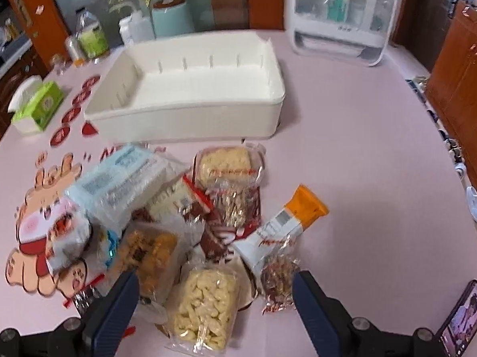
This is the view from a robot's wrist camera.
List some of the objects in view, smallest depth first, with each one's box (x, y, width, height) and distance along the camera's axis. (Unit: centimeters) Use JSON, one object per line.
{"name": "clear plastic snack package", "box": [259, 237, 41, 76], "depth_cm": 26.0}
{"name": "clear plastic snack package", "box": [105, 219, 90, 104], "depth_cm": 26.2}
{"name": "clear plastic snack package", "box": [45, 202, 47, 73], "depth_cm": 28.4}
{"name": "clear plastic snack package", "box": [206, 181, 55, 57], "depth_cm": 29.7}
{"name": "clear plastic snack package", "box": [66, 144, 122, 90], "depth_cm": 31.3}
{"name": "clear plastic snack package", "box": [193, 144, 72, 46], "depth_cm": 32.1}
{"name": "green tissue box", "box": [9, 77, 55, 57], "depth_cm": 43.5}
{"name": "white plastic bin", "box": [85, 31, 200, 111], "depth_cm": 45.2}
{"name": "plastic bottle with green label", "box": [77, 8, 32, 51], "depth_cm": 51.2}

